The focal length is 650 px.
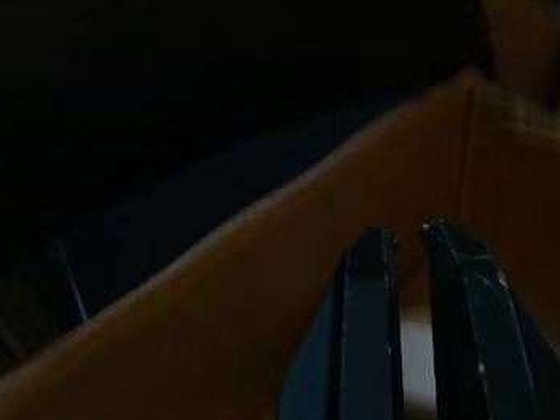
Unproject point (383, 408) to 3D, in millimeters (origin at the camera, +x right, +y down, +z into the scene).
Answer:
(11, 20, 68)

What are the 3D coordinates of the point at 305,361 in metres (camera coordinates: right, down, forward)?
(0.003, 0.017, 0.077)

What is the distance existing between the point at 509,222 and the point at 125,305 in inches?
10.84

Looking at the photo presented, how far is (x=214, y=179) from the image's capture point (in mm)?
413

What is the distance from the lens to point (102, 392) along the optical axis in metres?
0.339

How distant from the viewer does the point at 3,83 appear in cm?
35.1

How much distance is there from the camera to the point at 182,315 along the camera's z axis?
1.149 feet

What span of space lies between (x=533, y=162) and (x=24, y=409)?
12.48 inches

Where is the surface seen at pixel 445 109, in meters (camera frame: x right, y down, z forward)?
(0.112, -0.068, 0.426)

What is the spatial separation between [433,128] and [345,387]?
37.3 cm

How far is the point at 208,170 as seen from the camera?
0.410 metres

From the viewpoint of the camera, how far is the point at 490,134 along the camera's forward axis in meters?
0.428

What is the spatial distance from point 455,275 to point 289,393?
29 mm

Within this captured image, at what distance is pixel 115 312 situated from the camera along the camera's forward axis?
332 mm

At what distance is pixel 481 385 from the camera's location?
0.233 ft

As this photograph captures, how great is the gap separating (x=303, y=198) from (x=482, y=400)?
30.7 centimetres

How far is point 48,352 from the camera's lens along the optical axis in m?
0.322
